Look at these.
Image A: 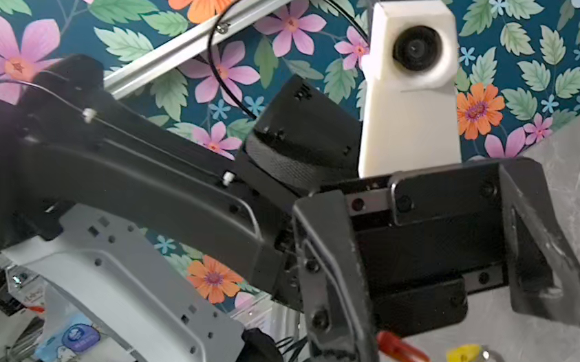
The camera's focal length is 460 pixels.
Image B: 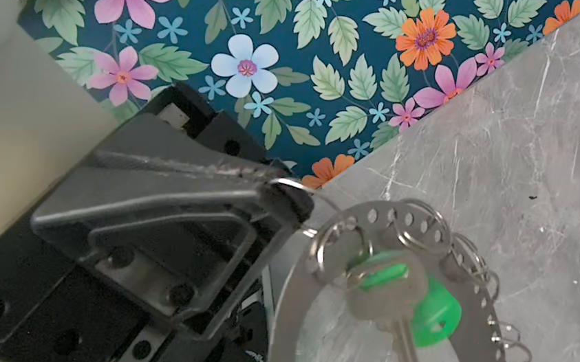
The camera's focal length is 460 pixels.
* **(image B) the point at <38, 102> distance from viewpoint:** 188mm.
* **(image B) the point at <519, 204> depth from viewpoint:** 475mm.
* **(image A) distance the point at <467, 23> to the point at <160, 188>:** 545mm.
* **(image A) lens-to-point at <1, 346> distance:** 1374mm.
